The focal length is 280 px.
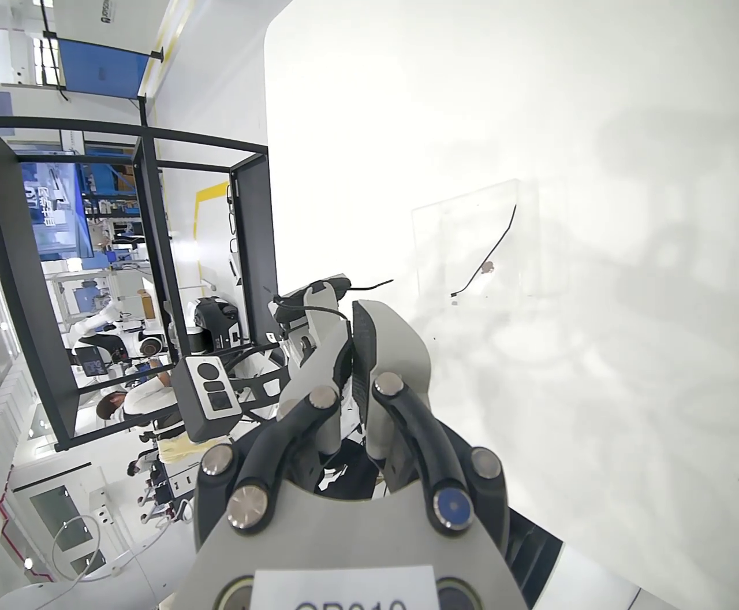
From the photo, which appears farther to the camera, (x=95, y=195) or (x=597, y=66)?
(x=95, y=195)

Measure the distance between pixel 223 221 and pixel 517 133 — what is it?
2.812m

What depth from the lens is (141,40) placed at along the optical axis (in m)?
2.931

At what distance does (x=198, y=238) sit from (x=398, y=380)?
373.2 centimetres

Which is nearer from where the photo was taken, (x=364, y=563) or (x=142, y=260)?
(x=364, y=563)

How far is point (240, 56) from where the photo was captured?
188.5cm

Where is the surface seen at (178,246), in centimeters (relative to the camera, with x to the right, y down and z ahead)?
(-246.5, -71.0, 381.9)

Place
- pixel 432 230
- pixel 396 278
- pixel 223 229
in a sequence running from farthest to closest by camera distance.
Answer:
pixel 223 229
pixel 396 278
pixel 432 230

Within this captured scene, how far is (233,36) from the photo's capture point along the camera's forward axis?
1919 millimetres

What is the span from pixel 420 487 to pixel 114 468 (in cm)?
492.1

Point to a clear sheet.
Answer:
(444, 243)

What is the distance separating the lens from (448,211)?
27.5 centimetres

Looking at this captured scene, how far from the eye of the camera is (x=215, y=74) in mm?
2234

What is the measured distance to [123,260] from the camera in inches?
135.28

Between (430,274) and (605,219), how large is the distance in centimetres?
15.8

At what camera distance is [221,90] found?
2195mm

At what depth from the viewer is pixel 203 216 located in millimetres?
2995

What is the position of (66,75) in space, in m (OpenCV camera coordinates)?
(-3.546, -2.752, 2.998)
